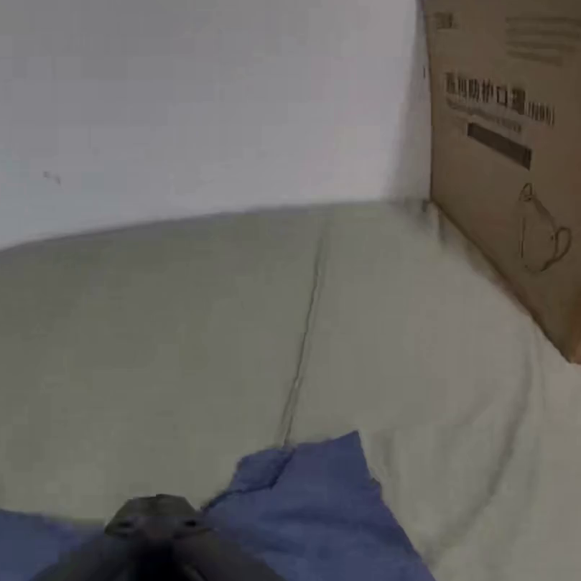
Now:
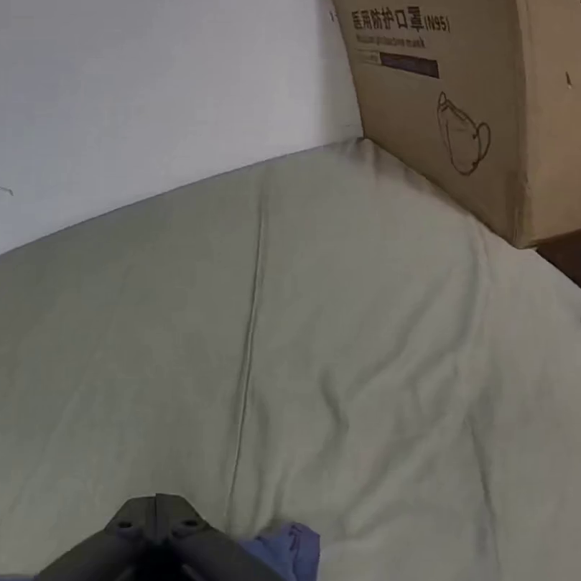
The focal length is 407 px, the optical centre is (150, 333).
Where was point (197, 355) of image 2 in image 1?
[233, 411]
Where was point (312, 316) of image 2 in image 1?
[358, 395]
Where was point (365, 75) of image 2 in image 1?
[447, 141]
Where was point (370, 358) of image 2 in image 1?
[411, 455]
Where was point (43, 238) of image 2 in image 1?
[83, 234]
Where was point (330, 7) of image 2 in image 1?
[424, 62]
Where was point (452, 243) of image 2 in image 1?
[507, 343]
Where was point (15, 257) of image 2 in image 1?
[50, 247]
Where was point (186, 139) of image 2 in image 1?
[251, 165]
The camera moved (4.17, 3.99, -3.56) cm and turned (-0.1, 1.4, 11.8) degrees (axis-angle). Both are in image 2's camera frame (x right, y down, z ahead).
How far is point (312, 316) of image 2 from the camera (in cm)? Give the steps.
Same point in image 1: (358, 395)
Lens distortion: too large to triangulate
Depth ≈ 45.4 cm
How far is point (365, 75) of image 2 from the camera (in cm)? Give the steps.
Same point in image 1: (447, 141)
Lens distortion: too large to triangulate
Depth ≈ 70.2 cm
